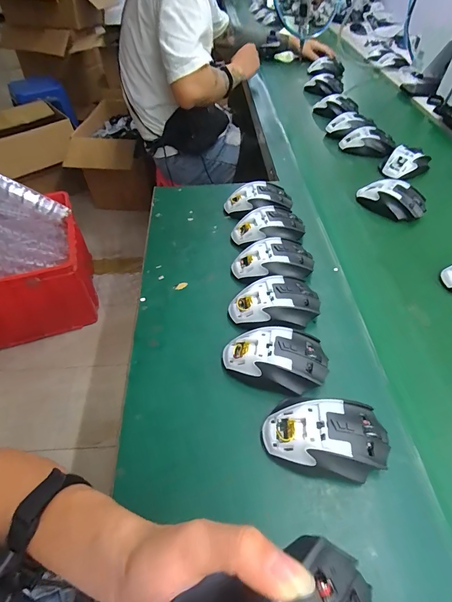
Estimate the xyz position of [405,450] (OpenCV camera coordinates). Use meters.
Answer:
(0.182, 0.153, 0.333)

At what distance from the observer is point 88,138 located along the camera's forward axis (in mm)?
1622

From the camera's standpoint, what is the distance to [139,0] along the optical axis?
2.731 ft

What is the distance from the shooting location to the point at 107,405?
115.0cm

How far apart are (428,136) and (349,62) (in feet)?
1.433

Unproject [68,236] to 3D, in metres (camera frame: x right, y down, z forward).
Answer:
(-0.620, -0.253, 1.259)

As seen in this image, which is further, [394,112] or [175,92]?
[394,112]

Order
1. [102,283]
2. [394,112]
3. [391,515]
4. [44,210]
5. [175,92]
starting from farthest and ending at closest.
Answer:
1. [102,283]
2. [44,210]
3. [394,112]
4. [175,92]
5. [391,515]

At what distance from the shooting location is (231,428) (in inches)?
13.44

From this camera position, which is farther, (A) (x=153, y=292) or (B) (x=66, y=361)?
(B) (x=66, y=361)

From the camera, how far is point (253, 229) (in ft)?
1.691

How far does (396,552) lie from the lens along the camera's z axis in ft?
0.909

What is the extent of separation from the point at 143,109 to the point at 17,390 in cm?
107.1

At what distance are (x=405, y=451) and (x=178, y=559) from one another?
0.883ft

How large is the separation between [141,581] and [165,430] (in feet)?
0.554

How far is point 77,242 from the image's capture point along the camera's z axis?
131.2 cm

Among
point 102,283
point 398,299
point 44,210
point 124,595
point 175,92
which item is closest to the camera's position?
point 124,595

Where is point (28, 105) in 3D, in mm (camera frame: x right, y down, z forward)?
(-1224, -1205, 1986)

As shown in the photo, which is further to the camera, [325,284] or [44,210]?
[44,210]

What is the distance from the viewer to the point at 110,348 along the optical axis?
51.08 inches

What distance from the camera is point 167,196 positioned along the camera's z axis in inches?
24.62

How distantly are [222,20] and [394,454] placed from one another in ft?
4.470
